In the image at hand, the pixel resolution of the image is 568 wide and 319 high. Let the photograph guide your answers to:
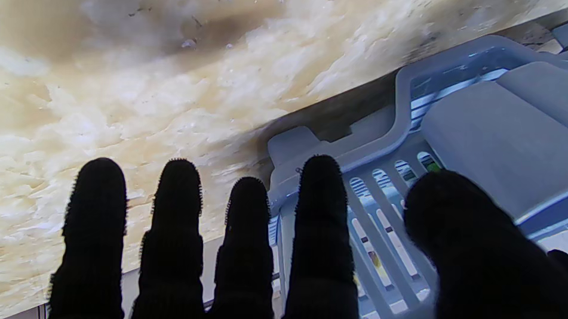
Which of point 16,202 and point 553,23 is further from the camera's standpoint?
point 553,23

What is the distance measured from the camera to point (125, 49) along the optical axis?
0.166 metres

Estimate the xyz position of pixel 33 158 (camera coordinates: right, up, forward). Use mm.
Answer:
(-177, 0, 209)

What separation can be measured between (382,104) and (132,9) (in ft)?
0.896

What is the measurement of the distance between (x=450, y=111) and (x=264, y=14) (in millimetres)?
159

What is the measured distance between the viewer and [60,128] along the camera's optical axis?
0.642 ft

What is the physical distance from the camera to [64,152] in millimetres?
217

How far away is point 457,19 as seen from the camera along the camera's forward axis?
0.901 feet

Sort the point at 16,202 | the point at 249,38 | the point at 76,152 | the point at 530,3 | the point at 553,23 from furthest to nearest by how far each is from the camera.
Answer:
the point at 553,23 > the point at 530,3 > the point at 16,202 > the point at 76,152 > the point at 249,38

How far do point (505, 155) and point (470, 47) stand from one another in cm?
13.2

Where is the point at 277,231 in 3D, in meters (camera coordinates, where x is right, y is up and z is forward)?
(-0.007, -0.067, 0.305)

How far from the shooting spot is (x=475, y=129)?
0.243 meters

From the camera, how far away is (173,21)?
0.541 ft

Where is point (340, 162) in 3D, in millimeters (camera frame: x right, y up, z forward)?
(44, -2, 275)

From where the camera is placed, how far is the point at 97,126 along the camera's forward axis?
20.8 cm

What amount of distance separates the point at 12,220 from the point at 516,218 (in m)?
0.382

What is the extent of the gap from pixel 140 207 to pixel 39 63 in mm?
221

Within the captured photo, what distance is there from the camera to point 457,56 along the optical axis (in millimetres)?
306

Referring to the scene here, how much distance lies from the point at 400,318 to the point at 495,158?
12.1 cm

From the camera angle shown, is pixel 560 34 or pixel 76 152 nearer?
pixel 76 152

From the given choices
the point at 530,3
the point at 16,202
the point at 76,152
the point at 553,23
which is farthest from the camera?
the point at 553,23

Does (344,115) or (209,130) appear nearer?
(209,130)

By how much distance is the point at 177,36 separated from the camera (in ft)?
0.571
